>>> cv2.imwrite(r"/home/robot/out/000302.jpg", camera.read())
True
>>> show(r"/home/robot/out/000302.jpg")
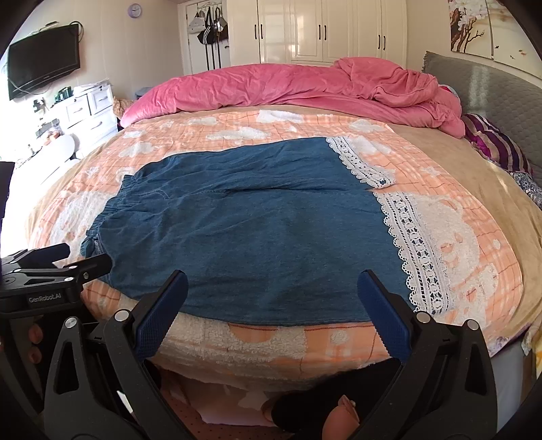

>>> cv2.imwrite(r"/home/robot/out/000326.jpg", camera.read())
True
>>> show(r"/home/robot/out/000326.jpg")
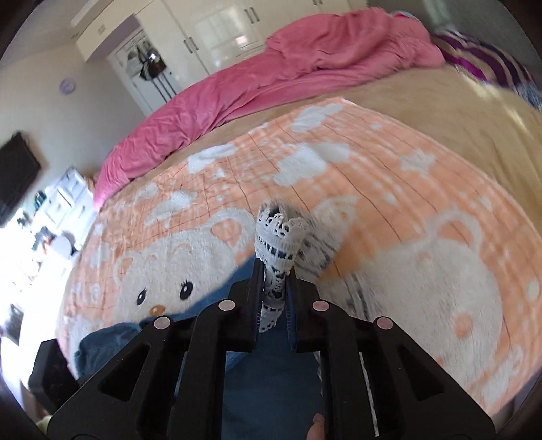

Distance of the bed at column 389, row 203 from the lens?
22.3 centimetres

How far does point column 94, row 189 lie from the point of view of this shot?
86.0 centimetres

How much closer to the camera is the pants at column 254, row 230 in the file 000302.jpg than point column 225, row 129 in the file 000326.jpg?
41.8 centimetres

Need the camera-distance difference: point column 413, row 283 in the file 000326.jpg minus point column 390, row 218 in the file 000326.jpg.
-5.5 centimetres

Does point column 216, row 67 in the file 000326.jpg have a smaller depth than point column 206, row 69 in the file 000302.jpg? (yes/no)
Yes

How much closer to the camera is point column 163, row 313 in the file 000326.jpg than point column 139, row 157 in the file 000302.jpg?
20.4 centimetres

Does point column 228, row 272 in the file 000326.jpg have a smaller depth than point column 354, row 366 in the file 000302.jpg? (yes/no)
No

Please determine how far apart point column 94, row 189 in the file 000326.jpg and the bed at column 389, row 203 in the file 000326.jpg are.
130.9 centimetres

